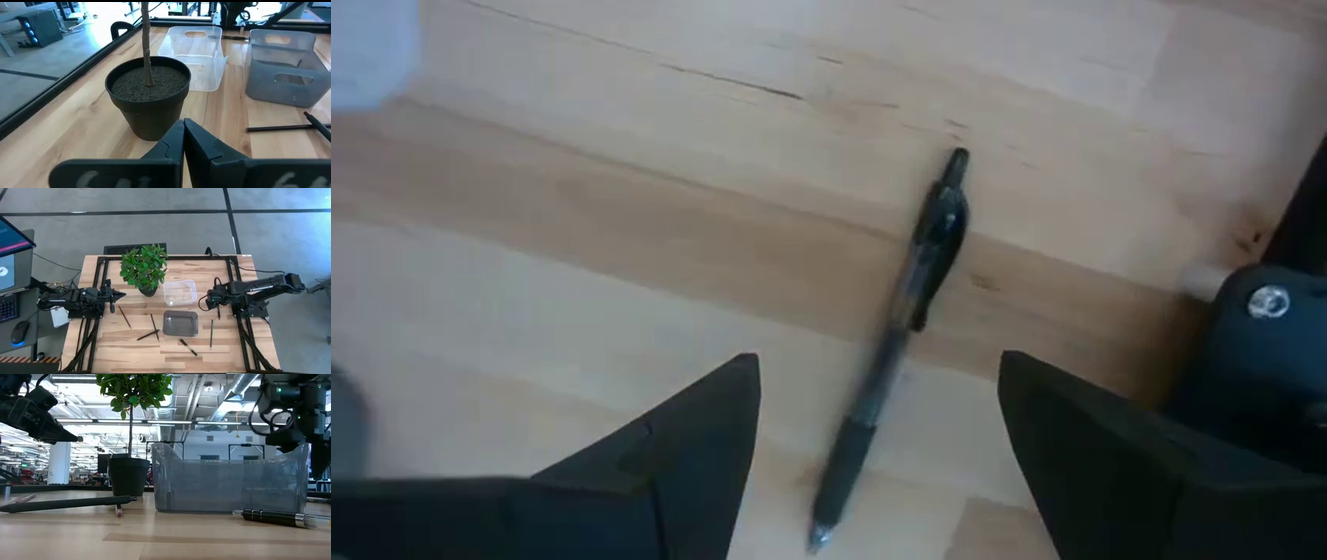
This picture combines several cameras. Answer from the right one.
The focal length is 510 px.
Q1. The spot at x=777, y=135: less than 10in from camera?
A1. yes

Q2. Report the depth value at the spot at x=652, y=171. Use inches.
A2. 5.7in

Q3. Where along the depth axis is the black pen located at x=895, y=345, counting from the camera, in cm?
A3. 15.5cm

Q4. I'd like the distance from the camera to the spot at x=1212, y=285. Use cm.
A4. 15.5cm

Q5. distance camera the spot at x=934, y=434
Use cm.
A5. 16.8cm

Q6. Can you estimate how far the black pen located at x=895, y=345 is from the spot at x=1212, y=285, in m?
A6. 0.100m

